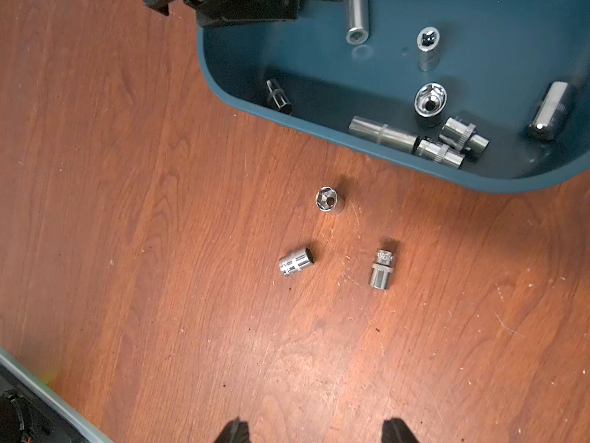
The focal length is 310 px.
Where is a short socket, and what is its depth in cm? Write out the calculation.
Pixel: (293, 263)
Opposite edges: (280, 269), (312, 253)
Size in the image = sqrt((312 - 280)^2 + (269 - 253)^2) = 36 px
Actual size: about 2.8 cm
Depth = focal length * actual size / size in the image = 310 * 2.8 / 36 = 24.1 cm
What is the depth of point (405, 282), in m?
0.23
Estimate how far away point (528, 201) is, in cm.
19.8
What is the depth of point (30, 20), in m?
0.38
